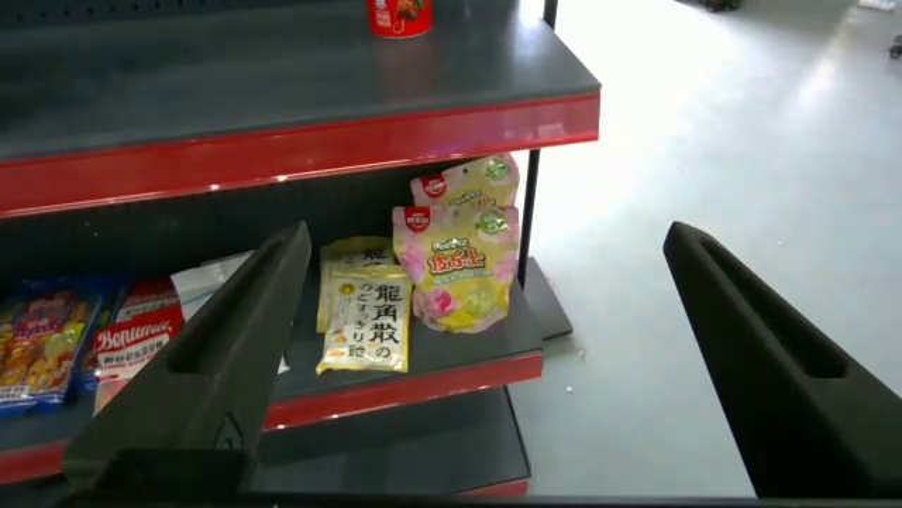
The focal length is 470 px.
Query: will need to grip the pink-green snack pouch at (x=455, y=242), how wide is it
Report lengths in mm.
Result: Approx. 158 mm.
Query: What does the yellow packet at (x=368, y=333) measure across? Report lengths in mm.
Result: Approx. 120 mm.
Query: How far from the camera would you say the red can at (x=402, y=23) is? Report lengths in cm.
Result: Approx. 46.4 cm.
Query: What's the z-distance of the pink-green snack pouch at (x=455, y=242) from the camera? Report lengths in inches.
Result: Approx. 25.4 in.
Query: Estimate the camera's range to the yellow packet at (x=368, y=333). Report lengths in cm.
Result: Approx. 70.7 cm.
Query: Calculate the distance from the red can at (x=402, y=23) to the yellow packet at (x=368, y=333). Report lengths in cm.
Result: Approx. 43.4 cm.
